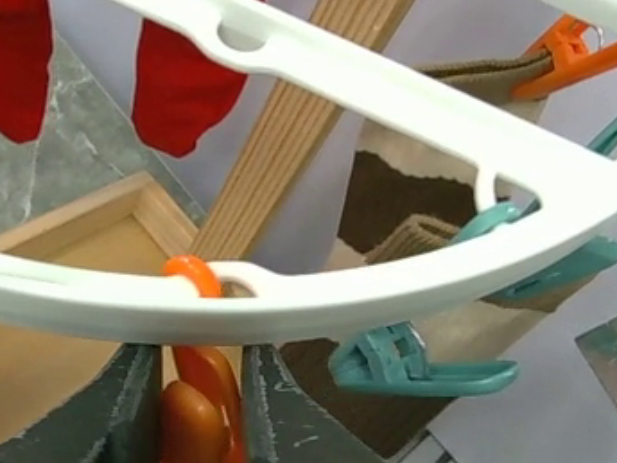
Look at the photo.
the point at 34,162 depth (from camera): 668 mm.
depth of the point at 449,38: 513 mm.
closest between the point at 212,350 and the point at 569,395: The point at 212,350.
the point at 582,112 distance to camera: 466 mm.
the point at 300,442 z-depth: 85 mm.
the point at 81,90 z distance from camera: 751 mm.
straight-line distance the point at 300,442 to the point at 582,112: 430 mm.
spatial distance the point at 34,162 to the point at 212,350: 596 mm.
